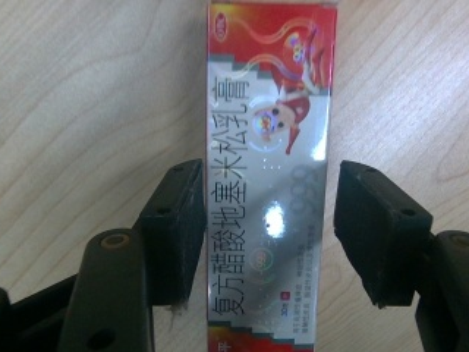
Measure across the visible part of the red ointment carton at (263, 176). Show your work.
Actual size ≈ 3.3 cm
Endpoints: (207, 175), (326, 179)
Apparent size = √((326 - 207)² + (179 - 175)²) = 119 px
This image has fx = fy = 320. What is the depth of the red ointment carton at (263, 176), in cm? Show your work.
Depth = focal length × actual size / apparent size = 320 × 3.3 / 119 = 8.9 cm
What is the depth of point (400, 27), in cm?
11.8
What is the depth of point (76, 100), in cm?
12.3
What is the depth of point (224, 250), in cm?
9.2
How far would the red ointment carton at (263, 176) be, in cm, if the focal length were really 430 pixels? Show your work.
Depth = focal length × actual size / apparent size = 430 × 3.3 / 119 = 11.9 cm
